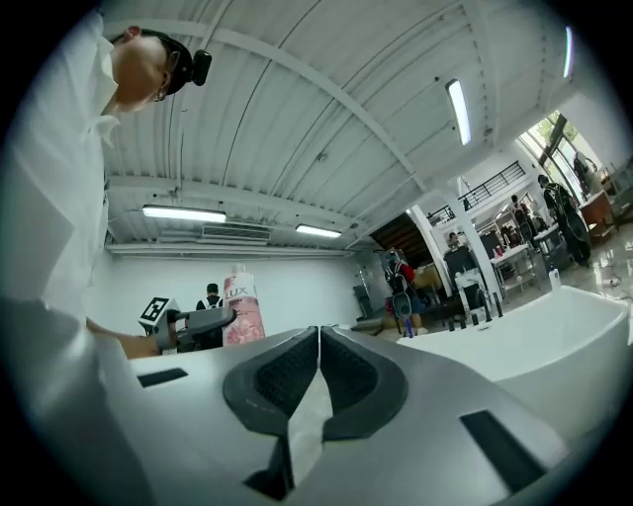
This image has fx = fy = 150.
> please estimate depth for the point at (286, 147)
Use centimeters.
Looks like 160.3 centimeters.
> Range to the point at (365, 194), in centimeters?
Its depth is about 286.6 centimeters.
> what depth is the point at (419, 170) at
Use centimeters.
It's roughly 243.0 centimeters from the lens.
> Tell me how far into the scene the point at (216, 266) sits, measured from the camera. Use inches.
Approximately 111.8 inches.
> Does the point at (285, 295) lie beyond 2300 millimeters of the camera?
yep
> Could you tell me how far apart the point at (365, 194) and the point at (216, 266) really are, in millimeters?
Close to 3510 millimeters.
